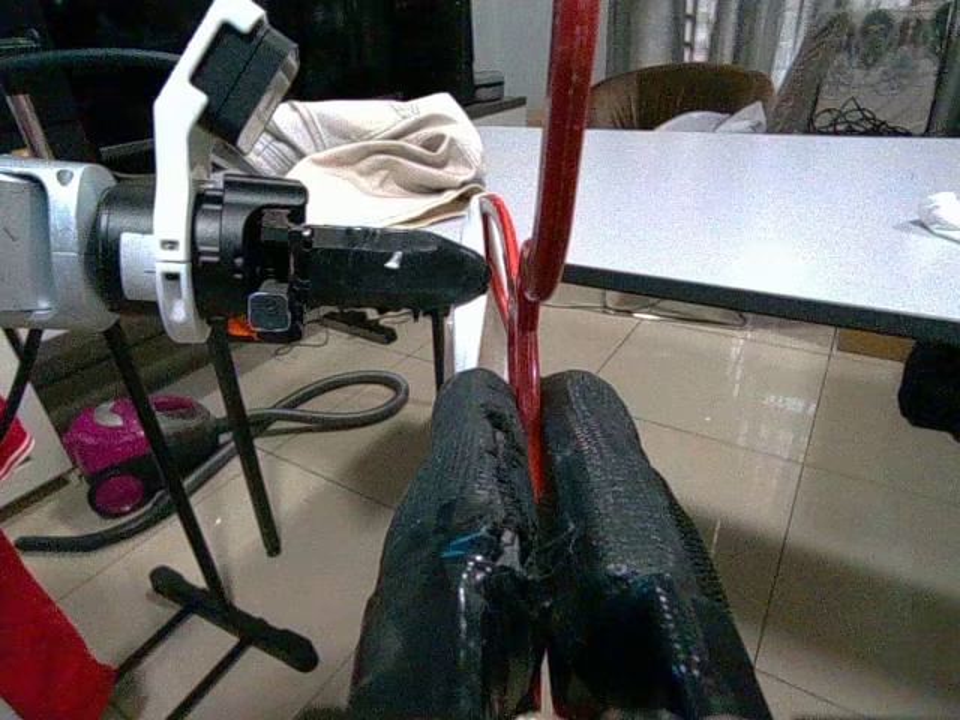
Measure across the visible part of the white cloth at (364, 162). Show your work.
Real size ≈ 27.9 cm
Edges: (260, 169), (482, 156)
Apparent size = sqrt((482 - 260)^2 + (169 - 156)^2) = 222 px
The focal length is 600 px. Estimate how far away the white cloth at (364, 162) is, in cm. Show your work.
Distance from the camera = focal length * real size / apparent size = 600 * 27.9 / 222 = 75.4 cm
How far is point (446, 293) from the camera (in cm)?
22.5
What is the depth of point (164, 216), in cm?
20.5
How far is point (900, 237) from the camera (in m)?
0.513
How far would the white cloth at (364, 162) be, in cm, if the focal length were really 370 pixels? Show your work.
Distance from the camera = focal length * real size / apparent size = 370 * 27.9 / 222 = 46.5 cm
